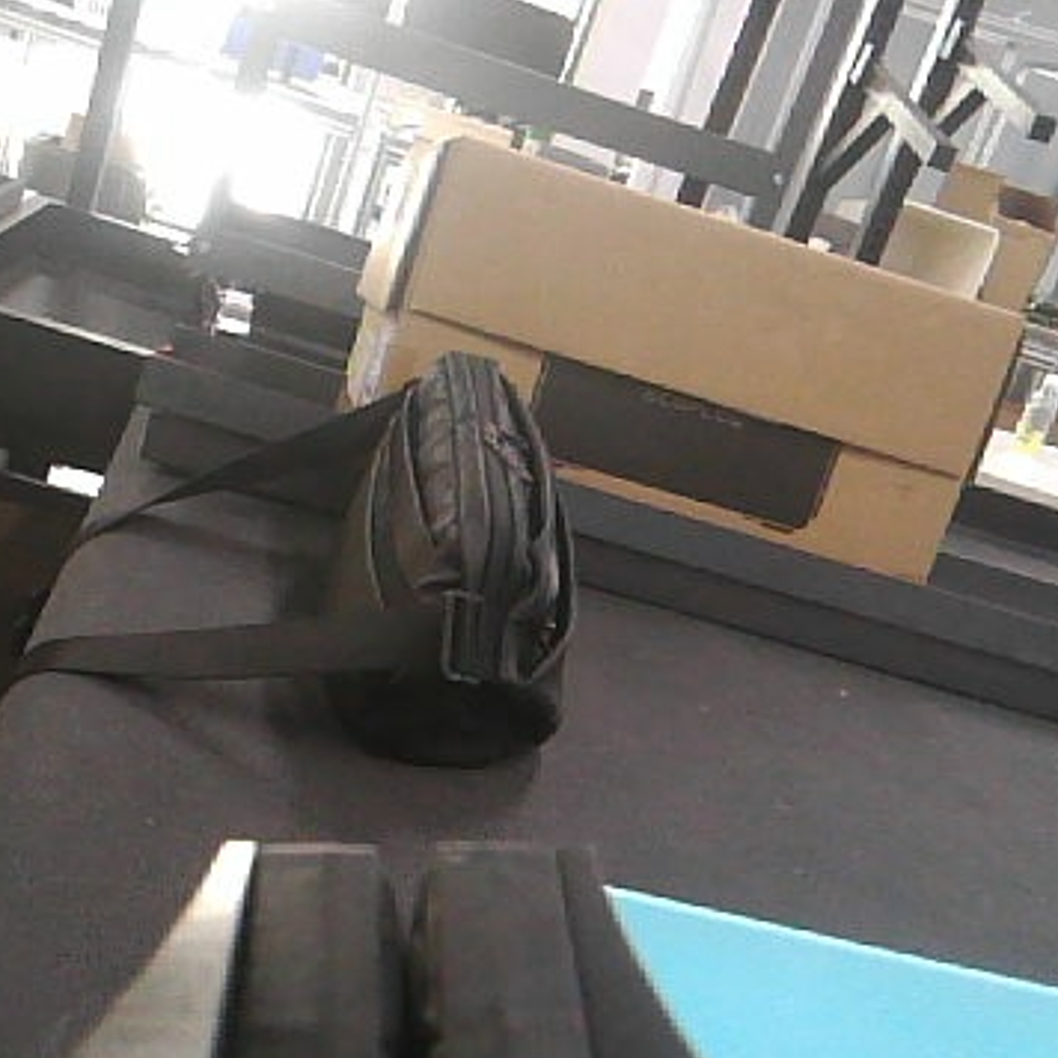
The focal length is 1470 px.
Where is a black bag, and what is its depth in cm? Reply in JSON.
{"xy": [435, 646], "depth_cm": 77.5}
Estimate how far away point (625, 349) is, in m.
1.164
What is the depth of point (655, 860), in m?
0.744
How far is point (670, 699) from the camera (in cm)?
91.9
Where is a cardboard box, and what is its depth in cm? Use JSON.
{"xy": [753, 381], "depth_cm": 118.0}
